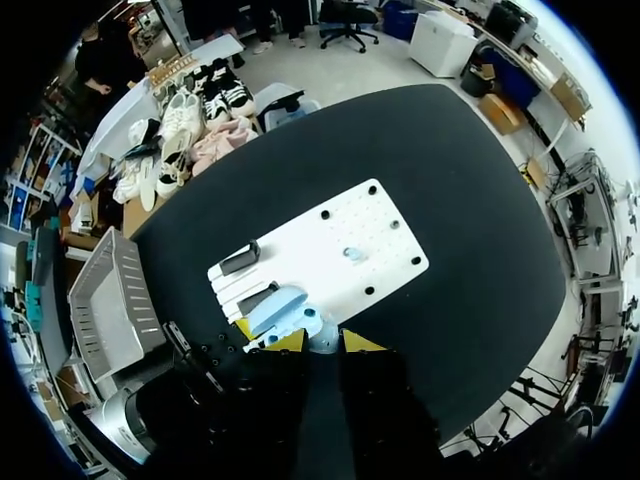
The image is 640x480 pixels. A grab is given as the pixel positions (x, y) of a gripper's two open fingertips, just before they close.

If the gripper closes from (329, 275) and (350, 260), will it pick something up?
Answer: No

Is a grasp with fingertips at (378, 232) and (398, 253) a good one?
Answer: No

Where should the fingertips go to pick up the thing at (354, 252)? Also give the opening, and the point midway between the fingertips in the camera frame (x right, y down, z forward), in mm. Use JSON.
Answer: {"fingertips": [[340, 261], [361, 247]], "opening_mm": 34, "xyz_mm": [36, 5, 282]}

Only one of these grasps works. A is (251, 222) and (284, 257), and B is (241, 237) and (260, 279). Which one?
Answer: B

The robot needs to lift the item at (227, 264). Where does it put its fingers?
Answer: [[239, 248], [251, 274]]

